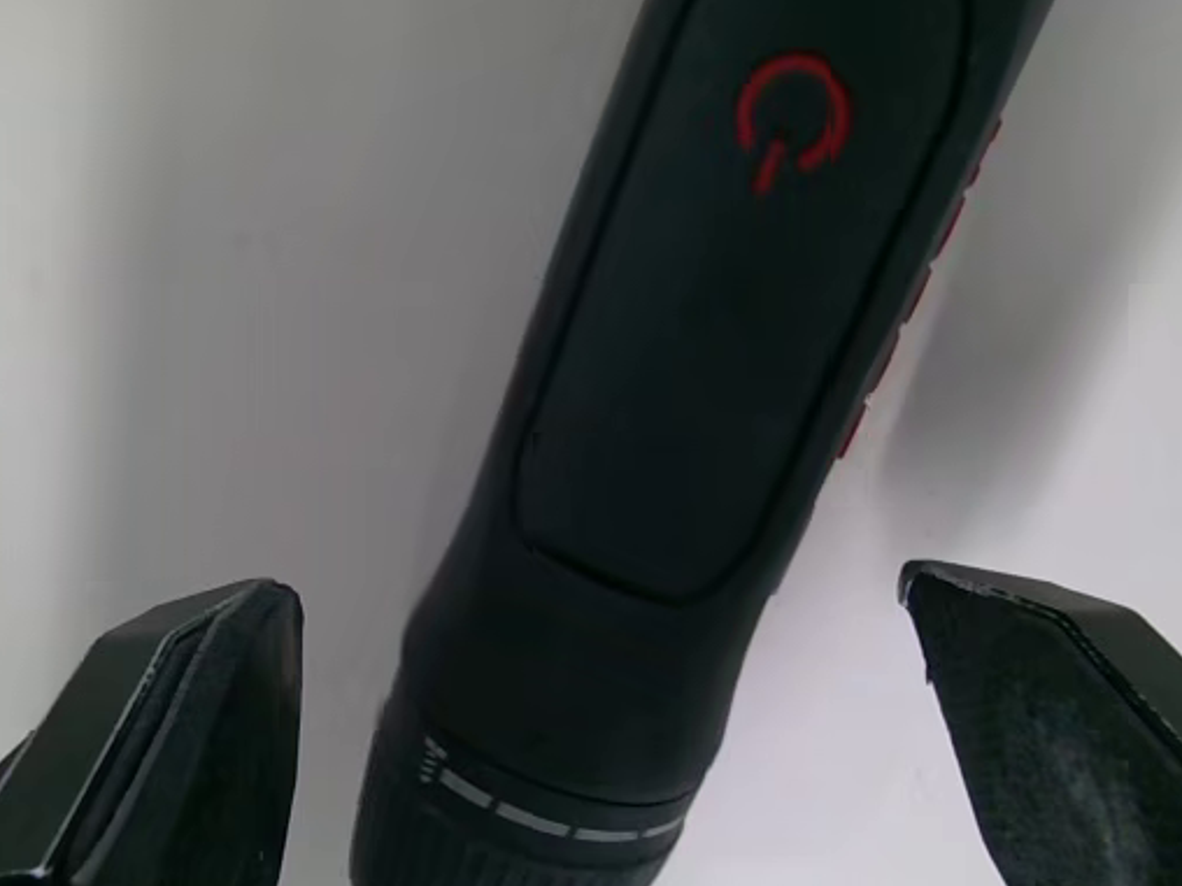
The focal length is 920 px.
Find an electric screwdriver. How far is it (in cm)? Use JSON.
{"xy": [794, 136], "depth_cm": 8.0}
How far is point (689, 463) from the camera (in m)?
0.088
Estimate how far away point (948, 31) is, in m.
0.077
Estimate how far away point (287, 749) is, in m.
0.099
